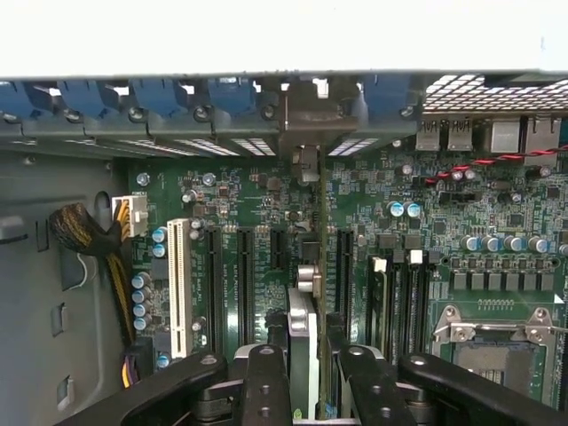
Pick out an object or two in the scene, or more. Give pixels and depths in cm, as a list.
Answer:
- empty processor socket [497,345]: 21.7 cm
- grey bracket [306,120]: 10.5 cm
- motherboard [426,191]: 21.2 cm
- gpu [302,333]: 13.5 cm

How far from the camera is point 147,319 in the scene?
224 millimetres

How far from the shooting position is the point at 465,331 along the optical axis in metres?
0.215

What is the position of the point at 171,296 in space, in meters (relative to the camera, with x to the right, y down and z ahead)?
(-0.068, 0.048, 0.212)

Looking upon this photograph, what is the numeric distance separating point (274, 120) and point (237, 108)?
1.3cm

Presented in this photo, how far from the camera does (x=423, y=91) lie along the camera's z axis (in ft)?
0.340

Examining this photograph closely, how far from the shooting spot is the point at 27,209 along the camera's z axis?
14.8 centimetres

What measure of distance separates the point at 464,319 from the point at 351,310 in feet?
0.235

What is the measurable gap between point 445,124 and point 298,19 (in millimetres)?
158

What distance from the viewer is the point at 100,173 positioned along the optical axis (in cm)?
20.2

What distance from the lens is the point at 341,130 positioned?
0.107 meters

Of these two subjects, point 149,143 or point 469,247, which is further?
point 469,247

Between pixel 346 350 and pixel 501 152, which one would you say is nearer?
pixel 346 350

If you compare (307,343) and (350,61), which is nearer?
(350,61)

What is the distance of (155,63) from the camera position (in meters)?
0.065

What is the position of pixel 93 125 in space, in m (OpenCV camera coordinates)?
(-0.059, -0.028, 0.107)

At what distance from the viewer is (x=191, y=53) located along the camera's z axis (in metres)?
0.064

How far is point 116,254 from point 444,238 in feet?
0.646
